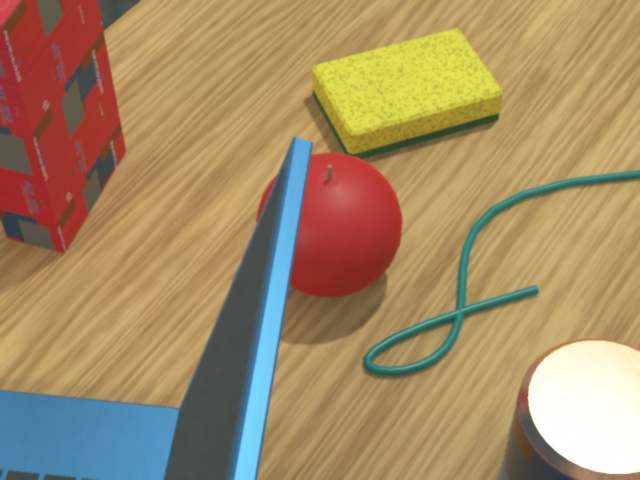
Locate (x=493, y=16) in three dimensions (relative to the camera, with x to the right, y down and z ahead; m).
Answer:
(0.124, -0.160, 0.829)

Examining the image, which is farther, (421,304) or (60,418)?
(421,304)

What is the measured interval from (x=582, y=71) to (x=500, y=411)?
0.282m

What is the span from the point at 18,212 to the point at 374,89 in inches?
9.29

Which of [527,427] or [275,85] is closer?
[527,427]

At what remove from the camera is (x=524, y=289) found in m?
0.666

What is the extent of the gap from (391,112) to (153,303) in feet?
0.635

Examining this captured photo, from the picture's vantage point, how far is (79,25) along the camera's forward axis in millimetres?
635

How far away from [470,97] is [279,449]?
10.52 inches

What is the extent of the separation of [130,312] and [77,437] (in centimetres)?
9.1

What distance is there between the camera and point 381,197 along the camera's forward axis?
0.629m

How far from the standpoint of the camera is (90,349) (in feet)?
2.123

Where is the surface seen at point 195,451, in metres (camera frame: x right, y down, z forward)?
(-0.050, 0.085, 0.466)

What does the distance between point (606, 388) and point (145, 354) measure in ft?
0.866

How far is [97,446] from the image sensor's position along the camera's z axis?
594 millimetres

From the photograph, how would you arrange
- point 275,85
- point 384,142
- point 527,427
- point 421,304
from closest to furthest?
point 527,427 → point 421,304 → point 384,142 → point 275,85

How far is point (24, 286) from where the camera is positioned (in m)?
0.675

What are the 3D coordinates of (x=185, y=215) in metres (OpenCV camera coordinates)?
(-0.083, -0.015, 0.710)

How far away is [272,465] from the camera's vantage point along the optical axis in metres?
0.600

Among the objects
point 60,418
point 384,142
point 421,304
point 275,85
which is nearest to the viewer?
point 60,418

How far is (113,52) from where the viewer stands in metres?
0.806

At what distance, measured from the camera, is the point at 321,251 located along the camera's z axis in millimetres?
617

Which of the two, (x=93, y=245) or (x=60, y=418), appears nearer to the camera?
(x=60, y=418)
